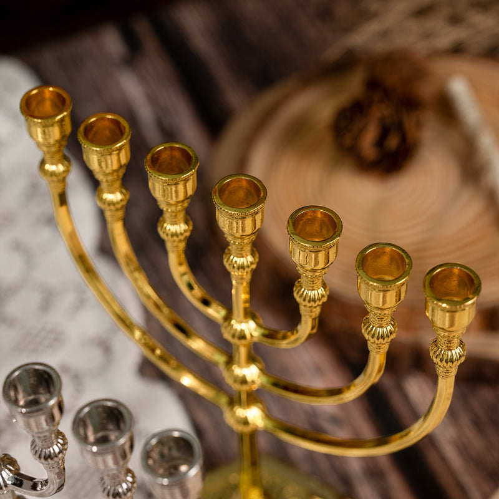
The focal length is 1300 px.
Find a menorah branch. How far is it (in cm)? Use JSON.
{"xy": [121, 314], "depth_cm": 59.5}
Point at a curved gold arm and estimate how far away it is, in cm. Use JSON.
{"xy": [55, 173], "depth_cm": 54.2}
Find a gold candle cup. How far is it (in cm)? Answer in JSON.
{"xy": [451, 295], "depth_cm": 47.4}
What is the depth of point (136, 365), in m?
0.735
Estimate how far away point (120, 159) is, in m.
0.509
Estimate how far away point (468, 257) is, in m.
0.759
